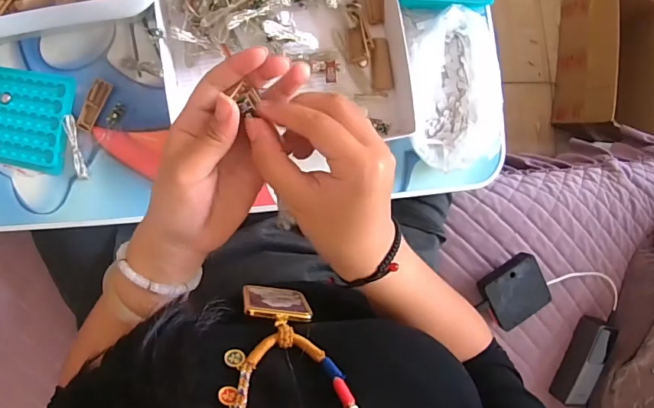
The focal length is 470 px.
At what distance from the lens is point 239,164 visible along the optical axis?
0.283 meters

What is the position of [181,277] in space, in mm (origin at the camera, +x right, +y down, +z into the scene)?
(-96, 50, 301)

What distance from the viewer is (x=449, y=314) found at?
0.340 m

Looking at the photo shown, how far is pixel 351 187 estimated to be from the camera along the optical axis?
0.804 ft

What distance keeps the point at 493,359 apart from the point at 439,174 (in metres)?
0.185

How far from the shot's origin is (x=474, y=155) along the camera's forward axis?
0.445 metres

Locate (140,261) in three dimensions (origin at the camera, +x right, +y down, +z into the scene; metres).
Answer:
(-0.120, 0.039, 0.289)

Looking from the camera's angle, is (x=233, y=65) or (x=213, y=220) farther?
(x=213, y=220)

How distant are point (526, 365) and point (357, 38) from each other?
0.509 m

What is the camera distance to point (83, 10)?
10.99 inches

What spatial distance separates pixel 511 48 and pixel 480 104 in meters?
0.766

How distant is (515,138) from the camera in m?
1.117

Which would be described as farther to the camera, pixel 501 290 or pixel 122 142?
pixel 501 290

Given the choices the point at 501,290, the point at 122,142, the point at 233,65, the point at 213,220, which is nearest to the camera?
the point at 233,65

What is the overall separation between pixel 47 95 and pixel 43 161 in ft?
0.209

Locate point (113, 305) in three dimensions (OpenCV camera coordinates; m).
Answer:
(-0.146, 0.073, 0.297)

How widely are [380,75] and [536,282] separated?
1.071 feet

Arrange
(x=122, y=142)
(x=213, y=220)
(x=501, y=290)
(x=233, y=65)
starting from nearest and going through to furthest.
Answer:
(x=233, y=65) < (x=213, y=220) < (x=122, y=142) < (x=501, y=290)

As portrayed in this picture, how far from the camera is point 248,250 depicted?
422mm

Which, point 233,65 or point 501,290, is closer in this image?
point 233,65

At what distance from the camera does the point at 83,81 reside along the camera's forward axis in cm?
39.0

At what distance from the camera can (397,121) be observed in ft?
1.484

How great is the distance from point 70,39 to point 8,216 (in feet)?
0.614
